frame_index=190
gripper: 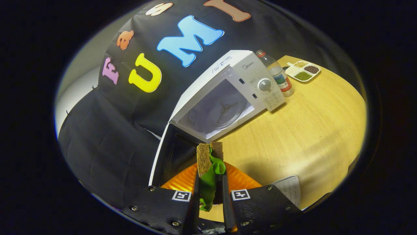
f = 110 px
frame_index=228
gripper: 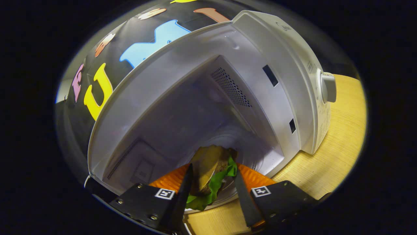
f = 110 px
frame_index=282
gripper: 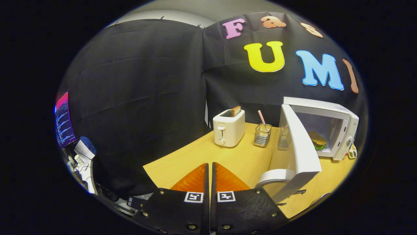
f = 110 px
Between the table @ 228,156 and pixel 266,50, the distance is 33.8 inches.
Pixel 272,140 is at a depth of 21.0 inches.
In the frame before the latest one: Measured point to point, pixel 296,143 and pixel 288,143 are 1.0 inches apart.
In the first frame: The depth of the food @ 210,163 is 4.3 inches.
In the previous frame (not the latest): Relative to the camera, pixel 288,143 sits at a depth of 4.4 inches.
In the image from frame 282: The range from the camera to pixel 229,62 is 30.7 inches.
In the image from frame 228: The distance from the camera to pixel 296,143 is 4.7 inches.
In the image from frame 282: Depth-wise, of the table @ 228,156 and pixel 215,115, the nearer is the table @ 228,156.
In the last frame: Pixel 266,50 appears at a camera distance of 21.1 inches.
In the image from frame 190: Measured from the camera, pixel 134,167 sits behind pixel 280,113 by 14.9 inches.
